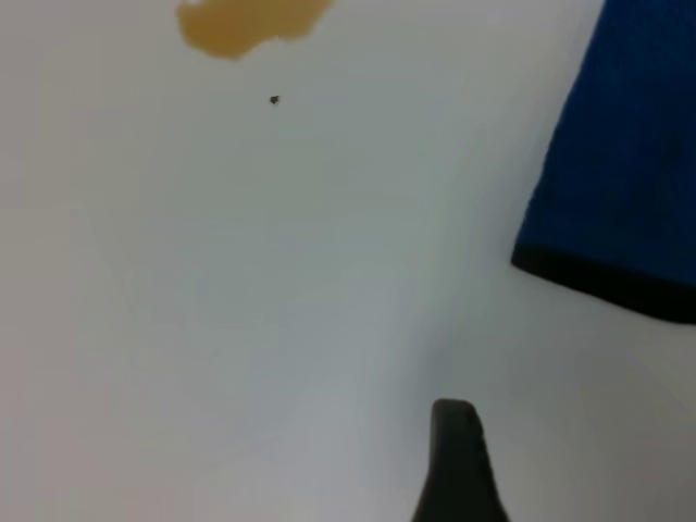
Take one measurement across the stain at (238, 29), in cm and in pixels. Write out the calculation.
True span ≈ 6.2 cm
Opposite edges: (179, 29), (310, 29)
Span in pixels = 310 - 179 = 131 px
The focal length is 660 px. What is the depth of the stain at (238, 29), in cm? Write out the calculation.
Distance = focal length × true span / span in pixels = 660 × 6.2 / 131 = 31.2 cm
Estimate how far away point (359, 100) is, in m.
0.302
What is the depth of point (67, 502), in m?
0.293
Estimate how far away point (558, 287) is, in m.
0.282
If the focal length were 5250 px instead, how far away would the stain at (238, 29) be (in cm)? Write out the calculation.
Distance = focal length × true span / span in pixels = 5250 × 6.2 / 131 = 248.5 cm
